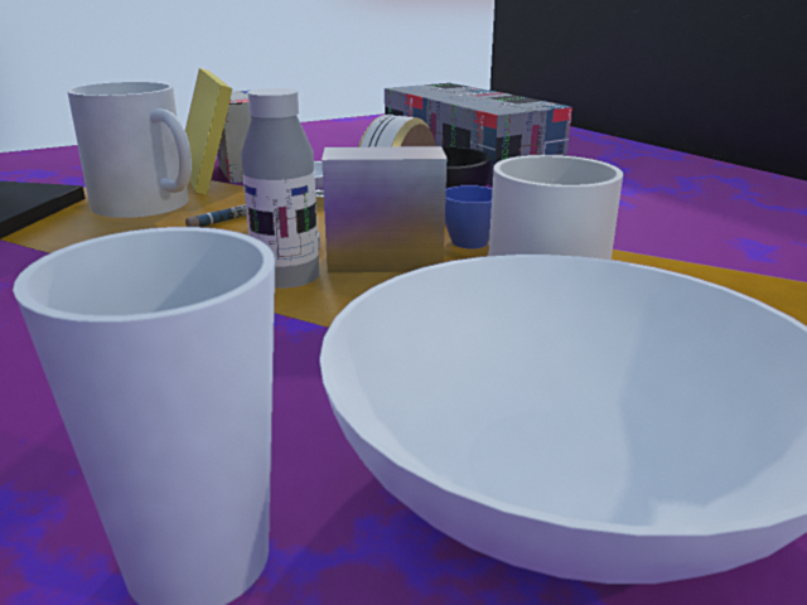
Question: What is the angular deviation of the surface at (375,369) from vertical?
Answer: Around 37 deg.

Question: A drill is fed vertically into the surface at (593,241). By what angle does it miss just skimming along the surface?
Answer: Around 0 deg.

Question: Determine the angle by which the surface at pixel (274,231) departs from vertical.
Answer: Around 0 deg.

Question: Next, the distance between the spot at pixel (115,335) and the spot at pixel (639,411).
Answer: Around 0.23 m.

